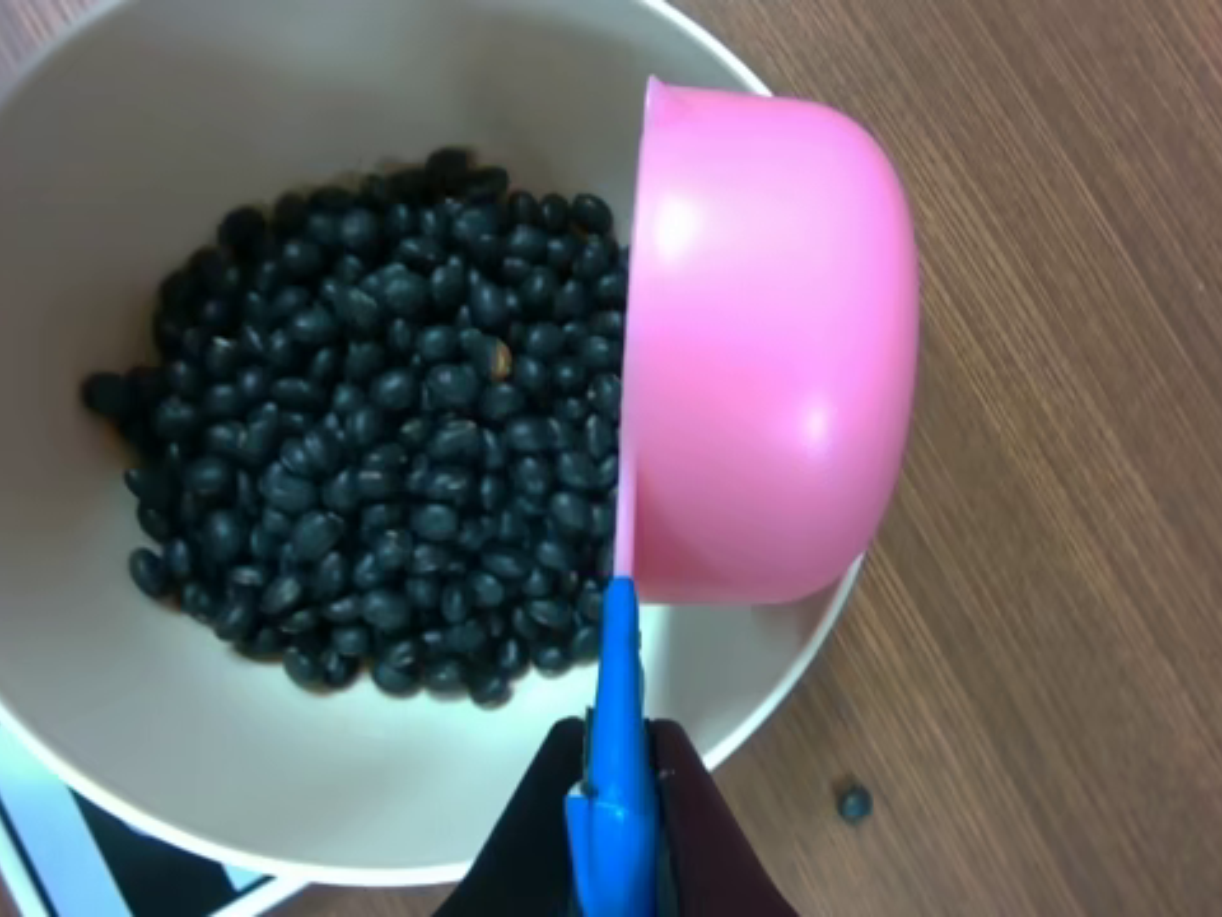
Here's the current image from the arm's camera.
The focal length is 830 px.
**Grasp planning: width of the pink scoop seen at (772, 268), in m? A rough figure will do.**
0.04 meters wide.

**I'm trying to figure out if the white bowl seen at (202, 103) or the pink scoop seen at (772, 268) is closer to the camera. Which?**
The pink scoop is the nearer one.

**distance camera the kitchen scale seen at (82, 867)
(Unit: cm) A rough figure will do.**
Around 20 centimeters.

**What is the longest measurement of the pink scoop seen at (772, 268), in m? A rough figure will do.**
Looks like 0.07 meters.

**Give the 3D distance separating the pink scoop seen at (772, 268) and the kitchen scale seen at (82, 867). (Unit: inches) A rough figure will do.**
Approximately 8 inches.

